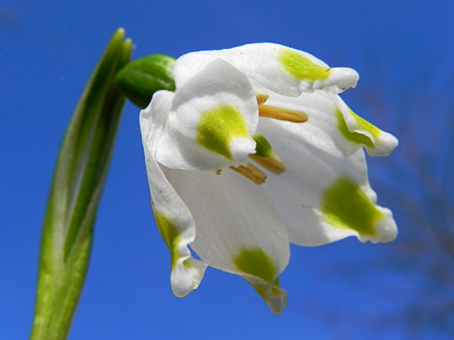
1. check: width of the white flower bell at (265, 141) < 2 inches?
Yes.
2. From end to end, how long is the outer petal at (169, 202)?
0.7 inches.
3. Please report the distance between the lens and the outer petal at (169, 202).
2.7 inches.
